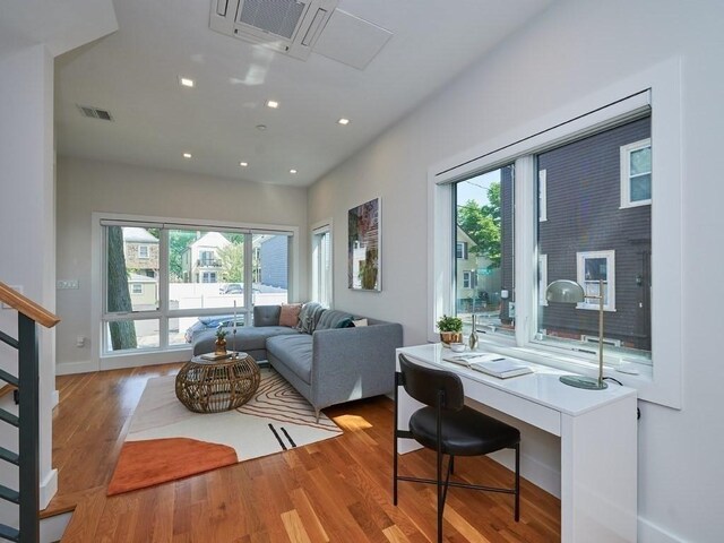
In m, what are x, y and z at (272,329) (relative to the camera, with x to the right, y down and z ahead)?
(-1.25, 0.81, 4.59)

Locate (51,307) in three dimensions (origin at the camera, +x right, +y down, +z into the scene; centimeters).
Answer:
(-180, 21, 191)

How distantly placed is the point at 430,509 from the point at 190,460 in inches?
62.4

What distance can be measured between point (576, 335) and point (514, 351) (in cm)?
36

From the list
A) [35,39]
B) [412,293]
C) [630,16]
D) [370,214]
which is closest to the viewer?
[630,16]

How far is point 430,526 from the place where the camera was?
165 centimetres

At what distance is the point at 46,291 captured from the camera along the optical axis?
1860 millimetres

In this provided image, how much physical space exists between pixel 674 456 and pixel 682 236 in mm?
932

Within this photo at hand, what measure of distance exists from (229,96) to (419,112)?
1.67m

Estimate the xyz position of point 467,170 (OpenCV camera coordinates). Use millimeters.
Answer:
(782, -749, 2436)

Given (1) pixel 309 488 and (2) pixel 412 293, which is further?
(2) pixel 412 293

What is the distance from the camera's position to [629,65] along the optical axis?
1.53 meters

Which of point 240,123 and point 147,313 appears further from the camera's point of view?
point 147,313

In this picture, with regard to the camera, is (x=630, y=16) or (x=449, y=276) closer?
(x=630, y=16)

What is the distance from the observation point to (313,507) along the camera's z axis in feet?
5.89

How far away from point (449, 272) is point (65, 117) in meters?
3.94

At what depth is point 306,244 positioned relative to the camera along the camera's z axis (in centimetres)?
570

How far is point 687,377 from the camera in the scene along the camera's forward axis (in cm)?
136

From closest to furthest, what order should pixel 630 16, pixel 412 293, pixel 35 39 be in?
pixel 630 16 < pixel 35 39 < pixel 412 293

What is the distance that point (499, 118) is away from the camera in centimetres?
219

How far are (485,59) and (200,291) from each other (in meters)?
4.65

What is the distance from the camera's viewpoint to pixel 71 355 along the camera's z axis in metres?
4.21

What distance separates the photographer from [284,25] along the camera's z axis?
200 cm
